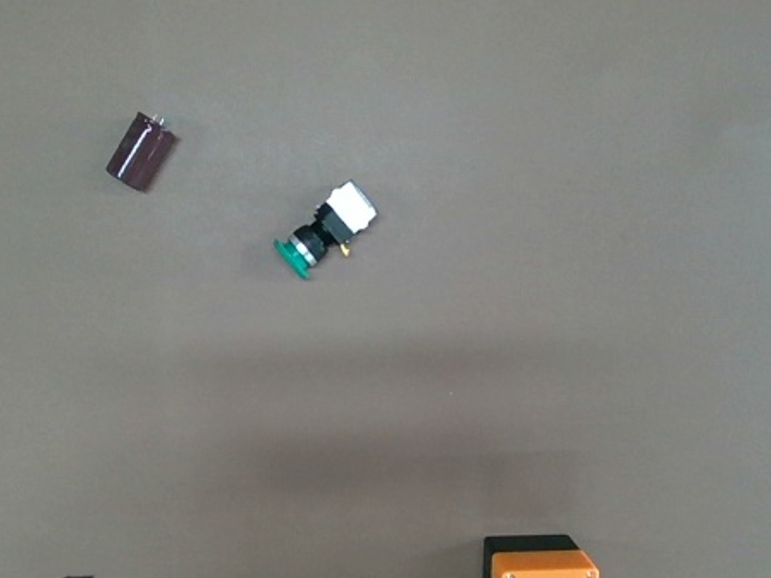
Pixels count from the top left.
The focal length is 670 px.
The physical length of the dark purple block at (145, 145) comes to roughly 5.2 cm.
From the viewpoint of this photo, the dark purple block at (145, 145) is 49.2 cm away.
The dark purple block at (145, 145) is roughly 3.1 cm across.
